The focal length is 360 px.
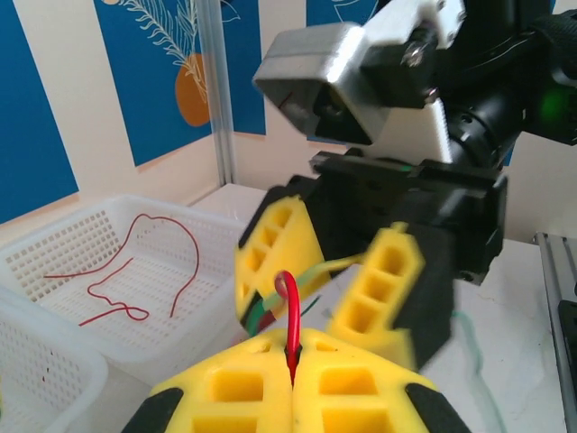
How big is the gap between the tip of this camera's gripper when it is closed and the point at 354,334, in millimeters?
34

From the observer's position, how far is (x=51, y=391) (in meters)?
0.371

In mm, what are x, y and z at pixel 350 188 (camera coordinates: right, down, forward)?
(30, -14, 173)

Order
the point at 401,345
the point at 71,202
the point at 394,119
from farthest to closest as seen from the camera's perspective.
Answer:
the point at 71,202 → the point at 394,119 → the point at 401,345

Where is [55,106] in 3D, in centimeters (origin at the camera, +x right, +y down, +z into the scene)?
(-36.7, -17.1, 55.1)

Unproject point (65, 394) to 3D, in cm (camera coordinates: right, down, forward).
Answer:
(-22.9, 18.3, 36.0)

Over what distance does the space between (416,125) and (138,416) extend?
5.44 inches

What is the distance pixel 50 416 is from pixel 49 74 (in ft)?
1.546

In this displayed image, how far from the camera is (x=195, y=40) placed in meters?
0.788

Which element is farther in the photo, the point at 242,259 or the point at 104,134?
the point at 104,134

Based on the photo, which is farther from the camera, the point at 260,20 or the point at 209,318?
the point at 260,20

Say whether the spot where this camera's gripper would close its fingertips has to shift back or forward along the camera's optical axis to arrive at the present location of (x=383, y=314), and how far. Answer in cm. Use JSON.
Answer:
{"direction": "forward", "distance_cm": 2.5}

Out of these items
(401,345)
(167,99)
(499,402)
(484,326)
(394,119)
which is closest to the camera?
(401,345)

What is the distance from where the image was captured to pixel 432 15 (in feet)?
0.421

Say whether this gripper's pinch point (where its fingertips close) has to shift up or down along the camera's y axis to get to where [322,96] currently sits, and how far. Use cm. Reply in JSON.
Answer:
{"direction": "up", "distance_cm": 7.6}

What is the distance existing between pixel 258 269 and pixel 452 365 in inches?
14.67

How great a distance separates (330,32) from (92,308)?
546 millimetres

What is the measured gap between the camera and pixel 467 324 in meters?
0.485

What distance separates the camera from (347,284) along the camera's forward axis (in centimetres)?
55.9

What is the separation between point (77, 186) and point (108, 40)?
0.258 m

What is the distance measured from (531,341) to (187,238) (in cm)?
51.9

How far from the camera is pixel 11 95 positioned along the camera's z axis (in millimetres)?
496

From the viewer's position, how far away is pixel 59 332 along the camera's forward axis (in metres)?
0.356

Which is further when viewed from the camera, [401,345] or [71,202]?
[71,202]

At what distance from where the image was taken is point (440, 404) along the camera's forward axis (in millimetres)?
58

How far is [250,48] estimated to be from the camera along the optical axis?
2.603 ft

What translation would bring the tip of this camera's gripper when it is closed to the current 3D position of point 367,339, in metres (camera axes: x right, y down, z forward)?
(0.024, 0.006, 0.023)
